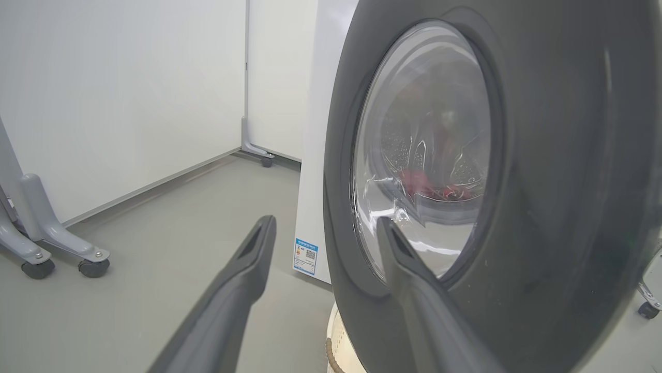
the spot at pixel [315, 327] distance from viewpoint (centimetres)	57.4
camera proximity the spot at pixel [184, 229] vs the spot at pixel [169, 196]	spot at pixel [184, 229]
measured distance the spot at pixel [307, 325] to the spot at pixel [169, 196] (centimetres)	68.1
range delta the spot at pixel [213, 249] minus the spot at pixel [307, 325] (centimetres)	14.6
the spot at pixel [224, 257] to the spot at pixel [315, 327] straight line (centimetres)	31.5
